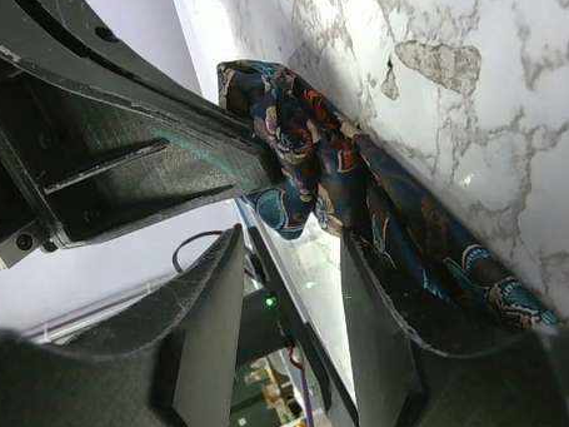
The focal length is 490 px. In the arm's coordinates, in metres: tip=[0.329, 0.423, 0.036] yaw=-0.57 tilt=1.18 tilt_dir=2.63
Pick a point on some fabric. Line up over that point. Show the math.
Fabric: pixel (342, 178)
Where the gripper would land: (300, 235)
Offset right in the picture ≈ 0.001 m
Offset up in the picture ≈ 0.024 m
Picture right, in the arm's axes = (cos(yaw), sin(yaw)) = (cos(-0.57), sin(-0.57)) = (0.842, -0.540)
Picture up, in the arm's axes = (-sin(yaw), cos(yaw)) = (0.540, 0.842)
Move = offset right * picture right + offset up * picture up = 0.001 * (0.842, -0.540) + 0.024 * (0.540, 0.842) = (0.014, 0.020) m
Target = tip + move = (0.329, 0.423) + (0.014, 0.020) = (0.343, 0.443) m
Distance to move = sqrt(0.014^2 + 0.020^2) = 0.024 m
Lined up before the move (within 0.02 m)? 0.024 >= 0.02, so no
